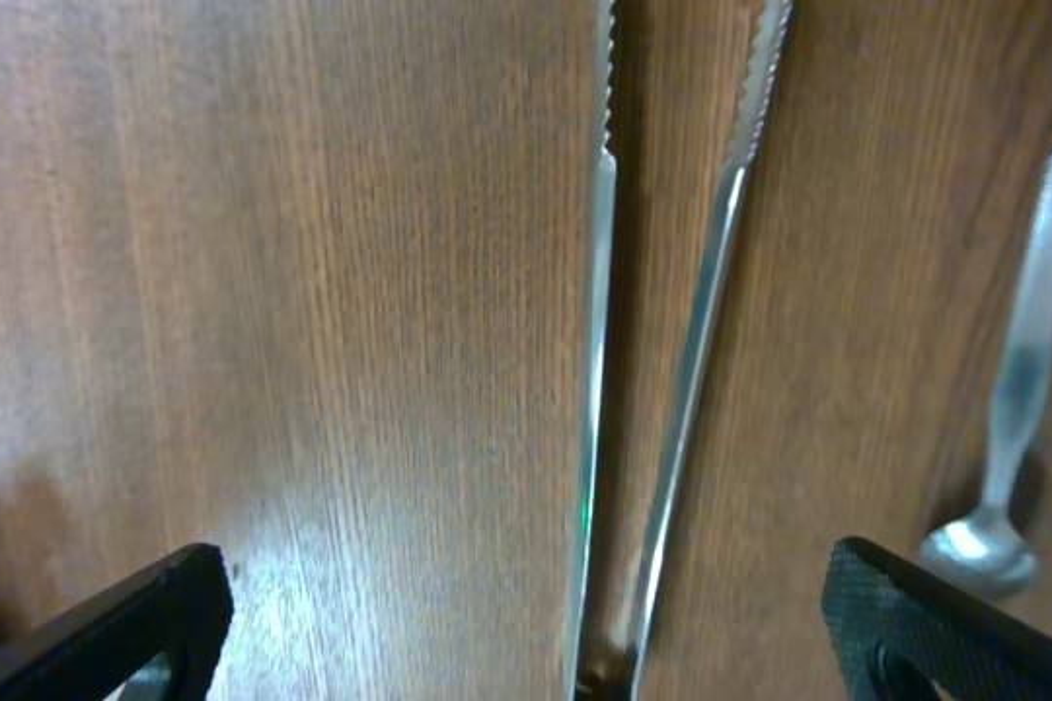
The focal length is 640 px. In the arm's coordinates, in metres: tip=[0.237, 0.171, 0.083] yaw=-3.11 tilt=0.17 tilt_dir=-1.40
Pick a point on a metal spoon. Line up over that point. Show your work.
Metal spoon: at (973, 552)
Where the gripper would land: (536, 378)
Gap right in the picture: about 0.130 m
Gap up in the picture: about -0.048 m
Picture right, in the arm's axes = (cos(yaw), sin(yaw)) = (cos(-3.11), sin(-3.11)) = (-1.000, -0.032)
Picture up, in the arm's axes = (-sin(yaw), cos(yaw)) = (0.032, -1.000)
Move = gap right * picture right + gap up * picture up = 0.130 * (-1.000, -0.032) + (-0.048) * (0.032, -1.000) = (-0.132, 0.044) m
Target = tip + move = (0.237, 0.171) + (-0.132, 0.044) = (0.105, 0.215) m
Distance to move = sqrt((-0.132)^2 + 0.044^2) = 0.139 m
Lined up before moving (within 0.02 m)? 0.139 >= 0.02, so no
